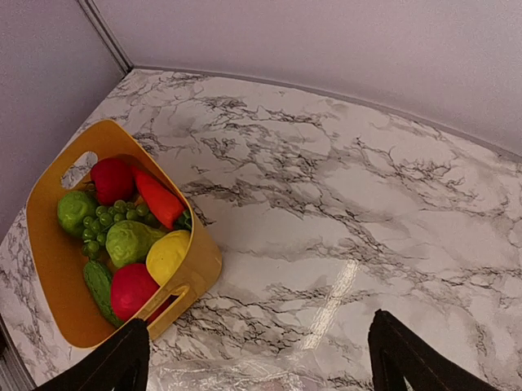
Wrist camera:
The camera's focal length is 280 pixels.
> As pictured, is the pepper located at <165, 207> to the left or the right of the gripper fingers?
left
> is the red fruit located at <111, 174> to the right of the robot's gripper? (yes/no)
No
